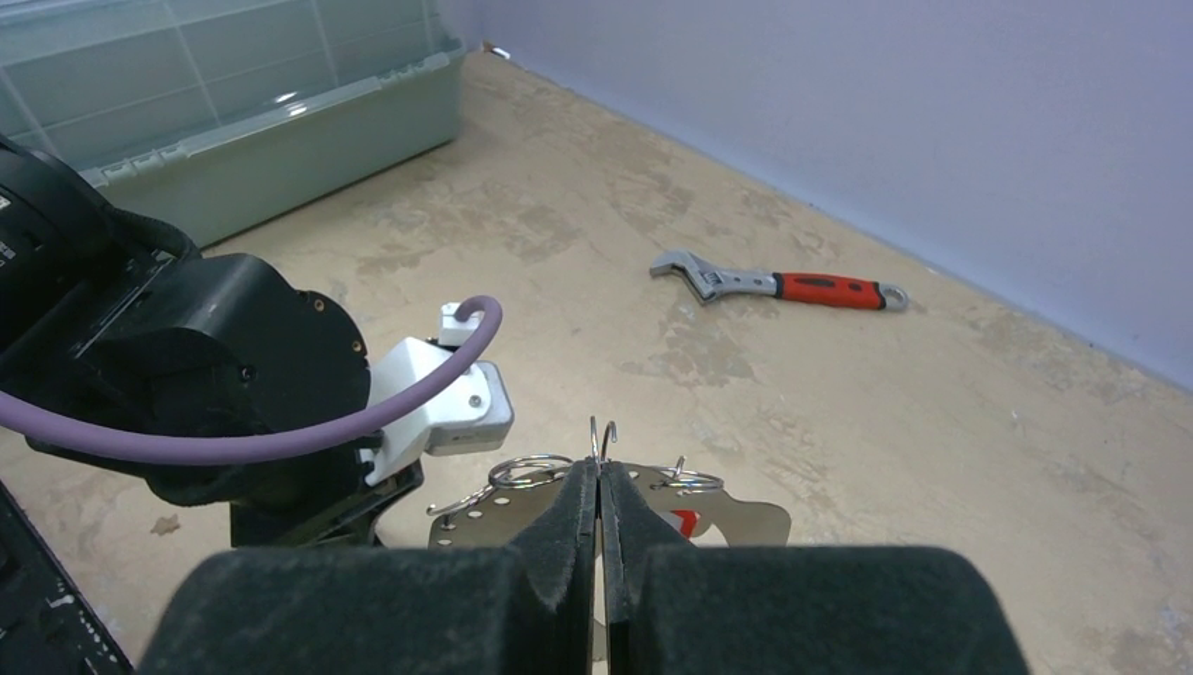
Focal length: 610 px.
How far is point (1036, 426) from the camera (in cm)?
52.1
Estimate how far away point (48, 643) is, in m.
0.346
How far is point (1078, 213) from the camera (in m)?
0.570
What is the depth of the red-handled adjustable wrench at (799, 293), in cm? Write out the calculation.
Actual size ≈ 25.3 cm
Edges: (650, 269), (901, 310)
Size in the image = sqrt((901 - 650)^2 + (310 - 269)^2) = 254 px
Distance from the camera = focal length * actual size / size in the image = 610 * 25.3 / 254 = 60.8 cm
